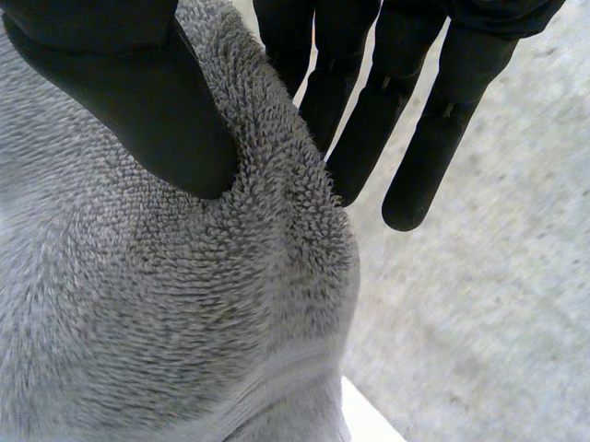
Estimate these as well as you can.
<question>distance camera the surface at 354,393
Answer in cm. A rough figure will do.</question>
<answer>59 cm.</answer>
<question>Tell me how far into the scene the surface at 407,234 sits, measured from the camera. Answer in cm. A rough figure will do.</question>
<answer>I'd estimate 58 cm.</answer>
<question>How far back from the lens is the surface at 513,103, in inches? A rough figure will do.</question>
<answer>I'd say 20 in.</answer>
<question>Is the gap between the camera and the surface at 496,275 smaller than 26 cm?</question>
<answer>No.</answer>
